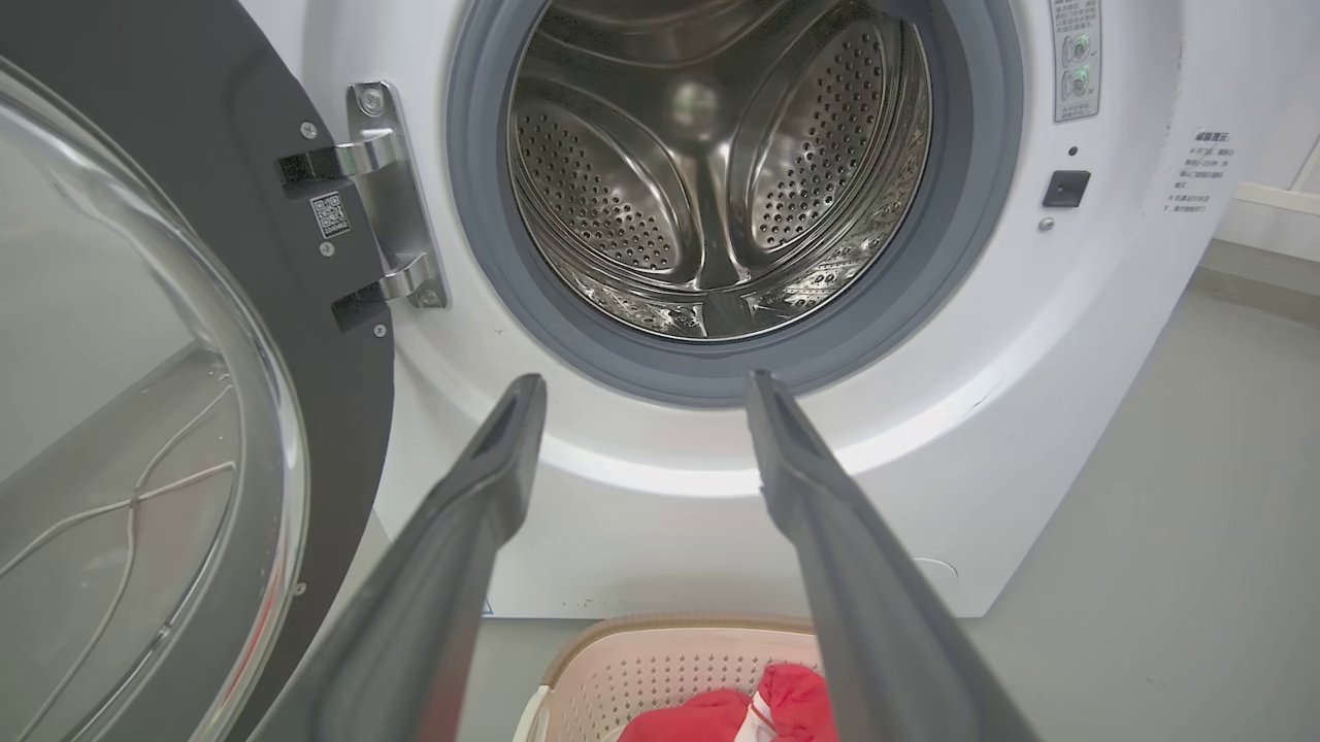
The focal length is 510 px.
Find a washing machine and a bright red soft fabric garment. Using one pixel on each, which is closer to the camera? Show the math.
Washing machine: at (368, 238), depth ≈ 28.5 cm
Bright red soft fabric garment: at (707, 717), depth ≈ 44.3 cm
Depths: 28.5 < 44.3
Answer: washing machine
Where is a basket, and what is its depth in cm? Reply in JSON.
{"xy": [644, 661], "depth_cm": 44.5}
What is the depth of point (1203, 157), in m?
0.274
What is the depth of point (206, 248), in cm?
21.3
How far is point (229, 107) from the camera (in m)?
0.210
